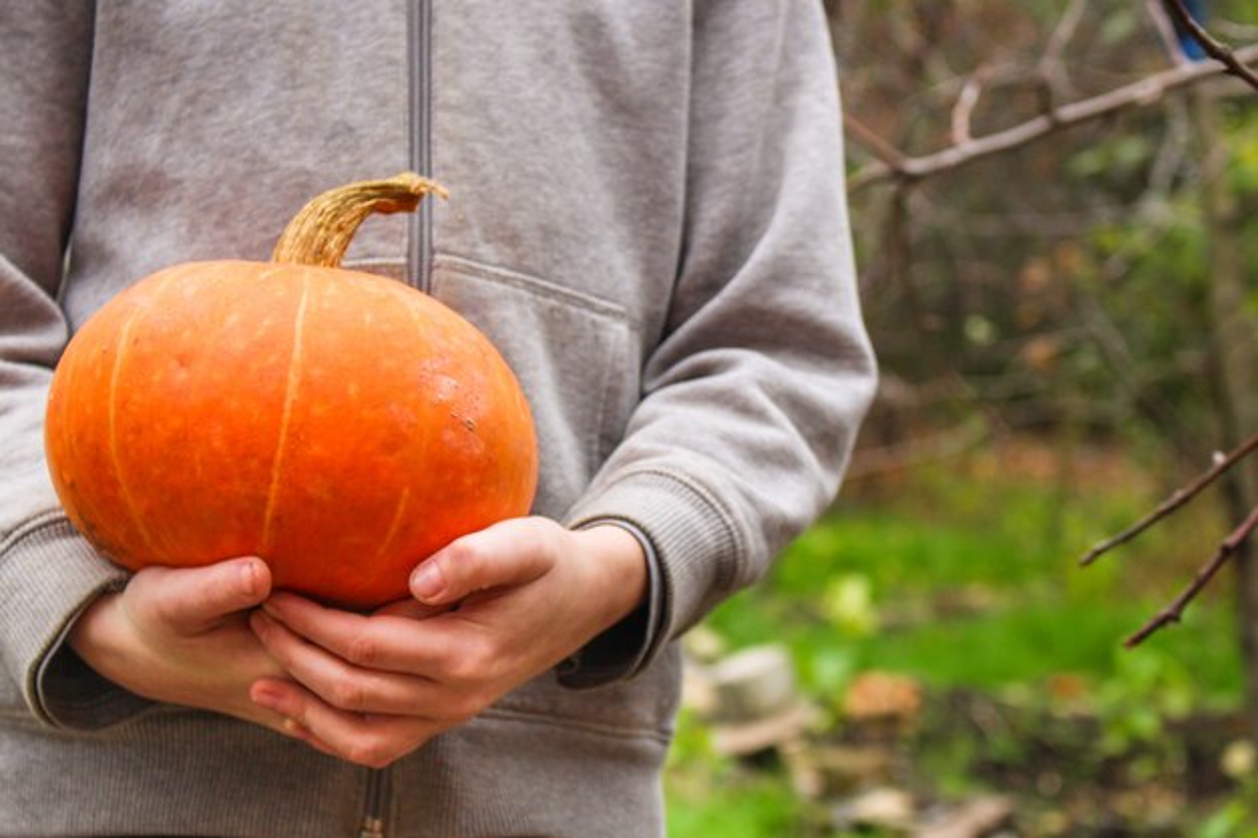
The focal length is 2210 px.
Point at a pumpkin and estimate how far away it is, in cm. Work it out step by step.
Pixel: (288, 414)
Opposite edges: (47, 419), (529, 414)
Size in pixels = √((529 - 47)² + (419 - 414)²) = 482 px
Real size ≈ 18.5 cm
Distance from the camera = focal length · real size / size in pixels = 2210 · 18.5 / 482 = 84.8 cm
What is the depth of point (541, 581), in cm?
85.8
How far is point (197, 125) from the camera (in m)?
0.990
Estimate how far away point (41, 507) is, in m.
0.928
